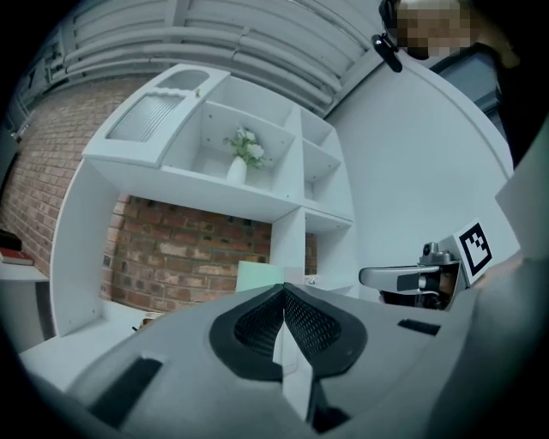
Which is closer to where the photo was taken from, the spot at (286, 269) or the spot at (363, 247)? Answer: spot at (286, 269)
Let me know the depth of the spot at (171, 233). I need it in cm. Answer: 45.4
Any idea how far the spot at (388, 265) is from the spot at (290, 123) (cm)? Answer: 95.4
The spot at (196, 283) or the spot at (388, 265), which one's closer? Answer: spot at (196, 283)
